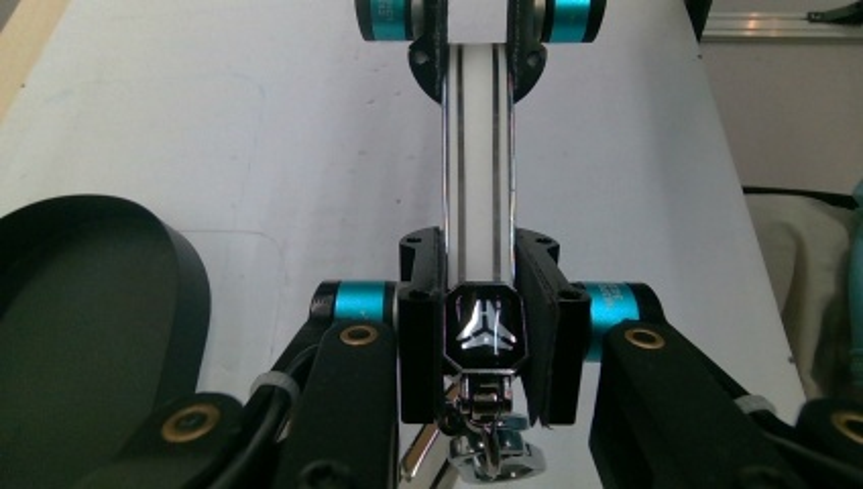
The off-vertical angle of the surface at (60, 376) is 89°.
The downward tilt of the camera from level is 66°.
